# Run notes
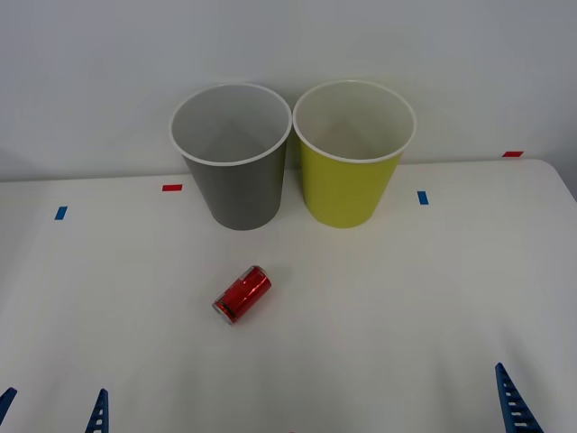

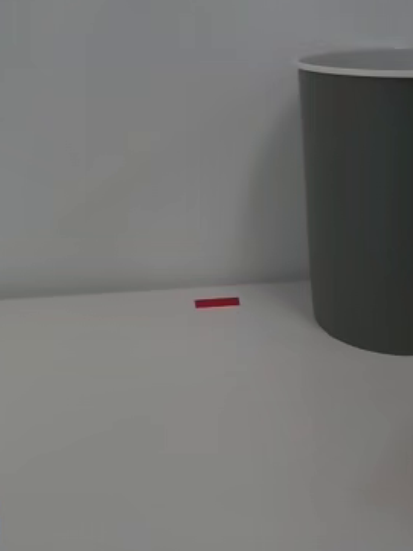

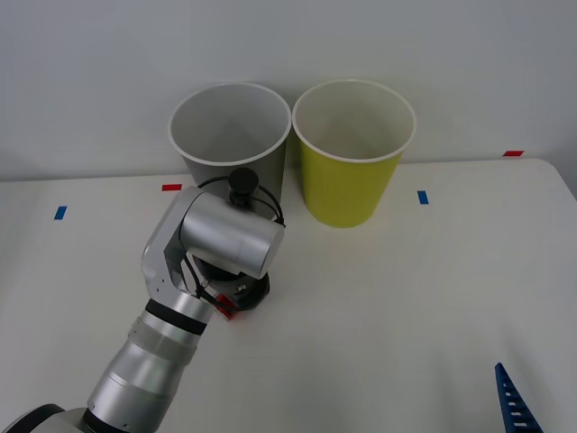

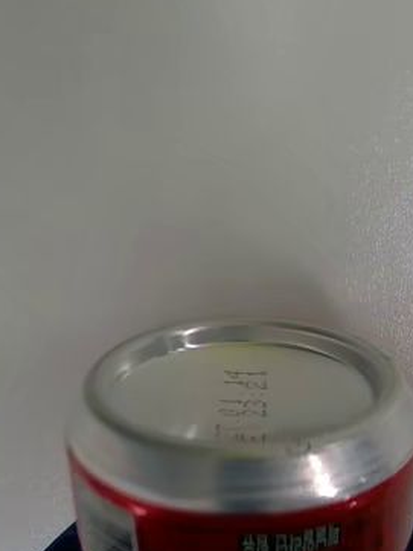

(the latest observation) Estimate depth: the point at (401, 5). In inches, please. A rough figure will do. 4
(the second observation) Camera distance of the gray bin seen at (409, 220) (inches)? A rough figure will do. 18
